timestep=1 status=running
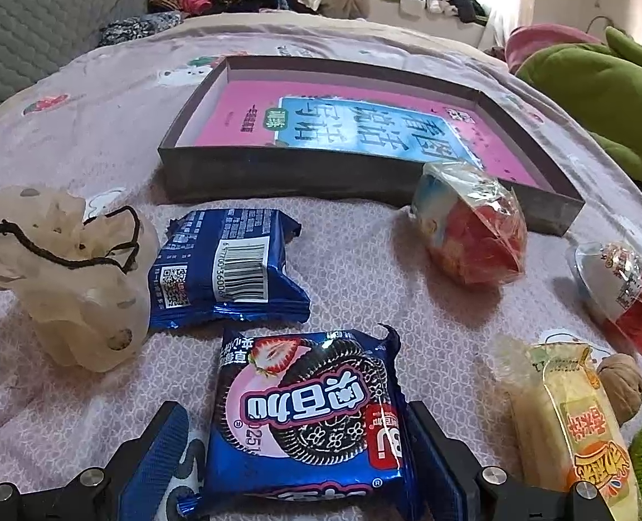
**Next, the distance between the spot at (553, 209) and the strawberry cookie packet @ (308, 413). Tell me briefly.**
23 centimeters

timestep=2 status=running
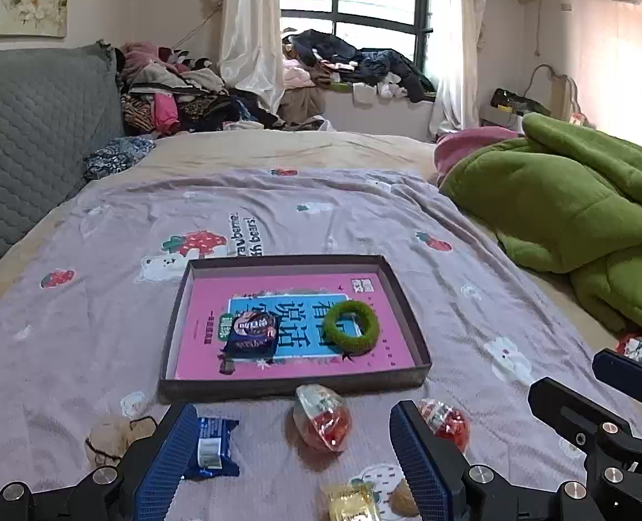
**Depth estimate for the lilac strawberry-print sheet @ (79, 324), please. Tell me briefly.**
39 centimeters.

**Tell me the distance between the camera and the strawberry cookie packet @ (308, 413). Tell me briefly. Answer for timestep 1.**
9 centimeters.

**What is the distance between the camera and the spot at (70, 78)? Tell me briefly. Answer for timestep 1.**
Somewhere near 40 centimeters.

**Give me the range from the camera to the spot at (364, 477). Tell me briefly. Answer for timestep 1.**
7 centimeters, roughly.

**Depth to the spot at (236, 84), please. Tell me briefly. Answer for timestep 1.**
Estimated at 33 centimeters.

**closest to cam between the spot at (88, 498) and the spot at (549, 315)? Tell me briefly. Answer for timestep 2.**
Going with the spot at (88, 498).

